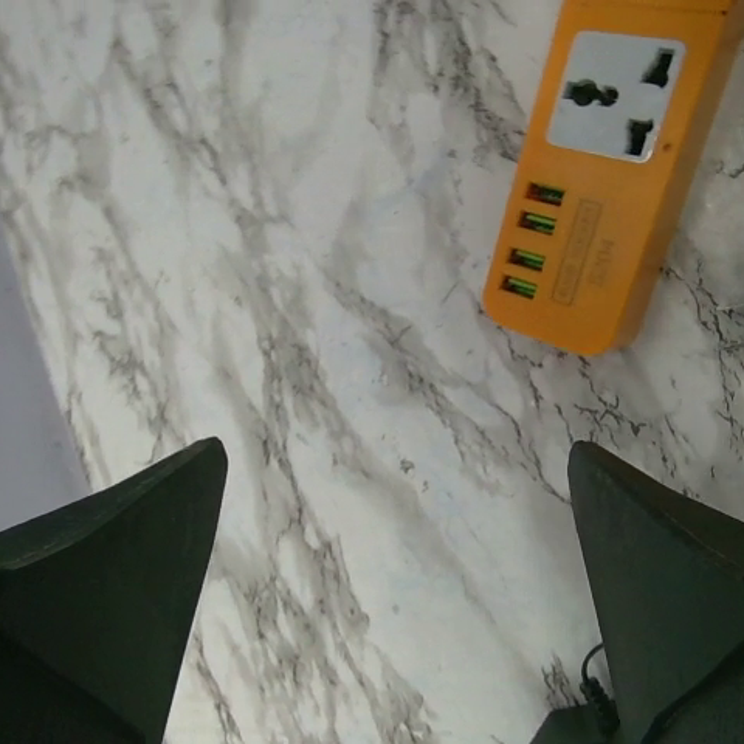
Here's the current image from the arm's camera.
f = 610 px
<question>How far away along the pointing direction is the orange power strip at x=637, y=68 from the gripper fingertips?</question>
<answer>10.3 centimeters</answer>
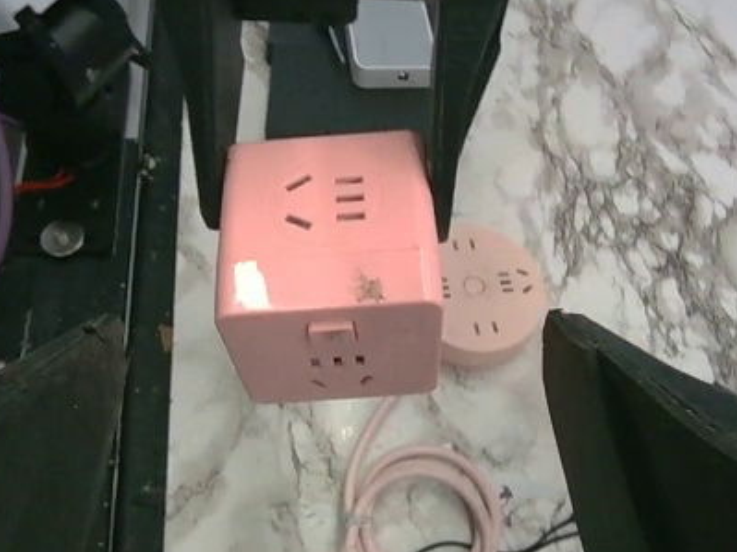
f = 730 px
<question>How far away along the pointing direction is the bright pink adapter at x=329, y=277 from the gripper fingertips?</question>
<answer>2.8 centimeters</answer>
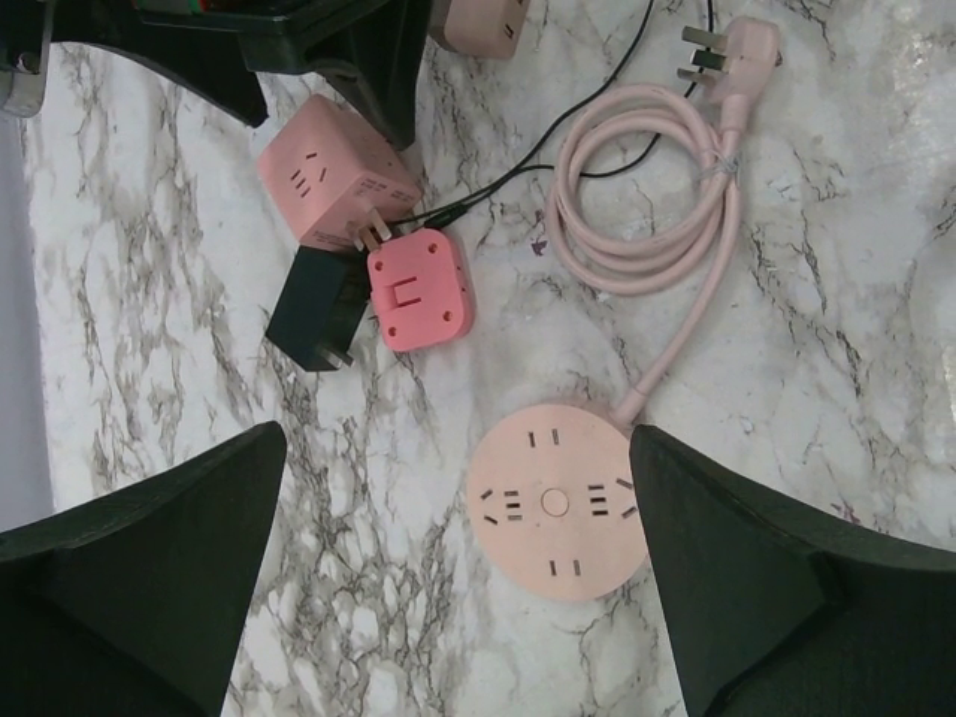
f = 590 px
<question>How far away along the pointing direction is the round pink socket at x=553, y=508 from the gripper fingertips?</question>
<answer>5.4 centimeters</answer>
